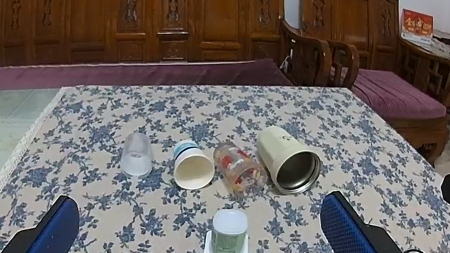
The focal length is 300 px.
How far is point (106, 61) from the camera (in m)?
1.55
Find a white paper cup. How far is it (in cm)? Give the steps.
Position in the image: (194, 168)
Endpoints: (173, 165), (213, 163)
Span in pixels = √((213 − 173)² + (165 − 163)²) = 40 px
Physical span ≈ 6.8 cm
Distance from the camera = focal length × physical span ÷ span in pixels = 300 × 6.8 ÷ 40 = 51.0 cm
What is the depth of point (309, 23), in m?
1.57
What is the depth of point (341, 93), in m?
0.96
